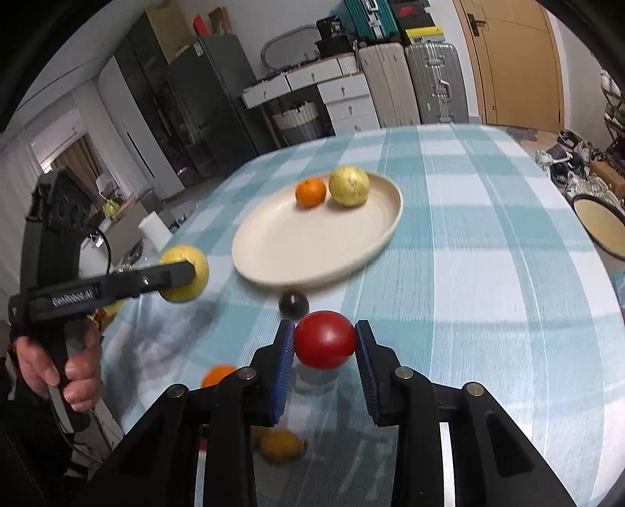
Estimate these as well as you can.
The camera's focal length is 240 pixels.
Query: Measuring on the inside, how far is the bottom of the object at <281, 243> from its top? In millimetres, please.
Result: 24
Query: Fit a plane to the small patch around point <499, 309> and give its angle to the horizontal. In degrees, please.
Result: 0
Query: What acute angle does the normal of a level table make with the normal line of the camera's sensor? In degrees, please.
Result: 51
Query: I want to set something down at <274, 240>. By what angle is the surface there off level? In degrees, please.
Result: 2
